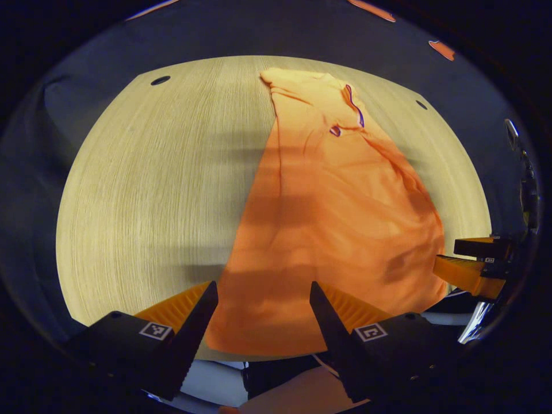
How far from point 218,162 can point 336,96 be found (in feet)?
0.909

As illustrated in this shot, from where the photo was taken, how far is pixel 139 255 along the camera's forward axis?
0.164 m

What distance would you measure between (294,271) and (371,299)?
11.2 centimetres

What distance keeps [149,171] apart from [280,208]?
183 millimetres

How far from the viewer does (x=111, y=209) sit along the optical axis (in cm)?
17.7

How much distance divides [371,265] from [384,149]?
20.9 centimetres

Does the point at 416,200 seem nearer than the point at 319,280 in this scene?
No

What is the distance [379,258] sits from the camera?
0.635ft

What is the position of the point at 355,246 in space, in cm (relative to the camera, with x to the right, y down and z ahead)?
(9.2, 5.1, 19.4)

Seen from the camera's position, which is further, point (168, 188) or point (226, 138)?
point (226, 138)

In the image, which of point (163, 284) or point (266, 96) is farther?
point (266, 96)

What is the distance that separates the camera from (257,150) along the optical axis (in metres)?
0.229

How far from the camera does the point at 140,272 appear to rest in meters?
0.157

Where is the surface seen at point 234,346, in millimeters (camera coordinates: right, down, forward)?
(-43, 175, 143)

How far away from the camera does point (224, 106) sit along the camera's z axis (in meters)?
0.259

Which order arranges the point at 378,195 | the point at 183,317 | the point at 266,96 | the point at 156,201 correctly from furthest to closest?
the point at 266,96 → the point at 378,195 → the point at 156,201 → the point at 183,317

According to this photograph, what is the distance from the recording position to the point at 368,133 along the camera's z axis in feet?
0.857

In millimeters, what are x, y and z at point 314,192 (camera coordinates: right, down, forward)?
(45, -19, 212)

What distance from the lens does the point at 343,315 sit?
90mm

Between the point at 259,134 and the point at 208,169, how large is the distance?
0.093 meters

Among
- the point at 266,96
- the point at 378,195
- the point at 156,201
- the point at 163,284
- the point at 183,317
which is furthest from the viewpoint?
the point at 266,96

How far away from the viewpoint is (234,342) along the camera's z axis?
0.145 metres

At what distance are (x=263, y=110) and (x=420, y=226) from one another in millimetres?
321
